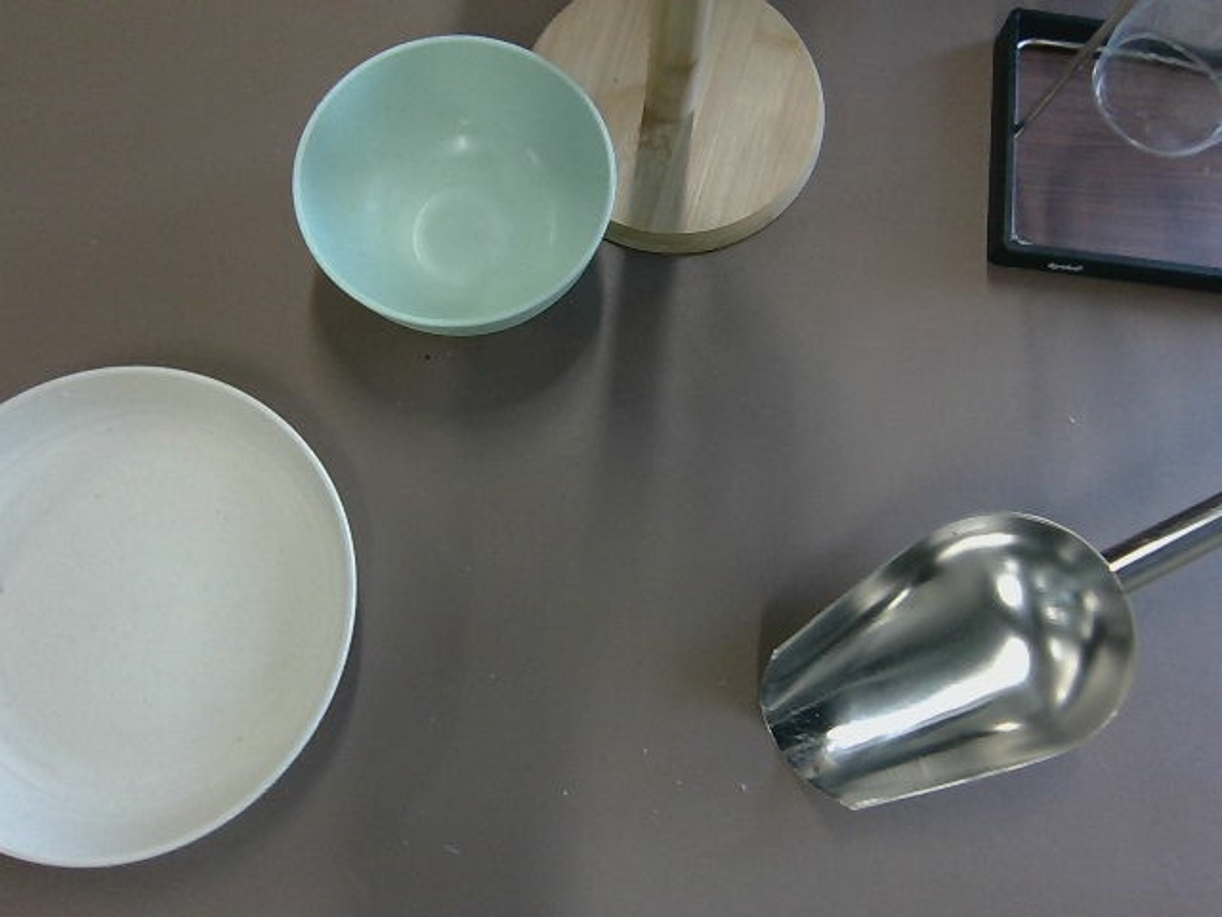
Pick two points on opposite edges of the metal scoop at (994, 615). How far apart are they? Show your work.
Real size ≈ 10.0 cm
Edges: (968, 518), (1035, 761)
Size in pixels = sqrt((1035 - 968)^2 + (761 - 518)^2) = 252 px
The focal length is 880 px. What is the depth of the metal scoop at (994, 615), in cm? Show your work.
Distance from the camera = focal length * real size / size in pixels = 880 * 10.0 / 252 = 34.9 cm
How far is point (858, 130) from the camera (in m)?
0.443
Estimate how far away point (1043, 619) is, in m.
0.364
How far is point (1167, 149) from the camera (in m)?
0.390
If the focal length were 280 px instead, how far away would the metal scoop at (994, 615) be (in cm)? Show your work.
Distance from the camera = focal length * real size / size in pixels = 280 * 10.0 / 252 = 11.1 cm
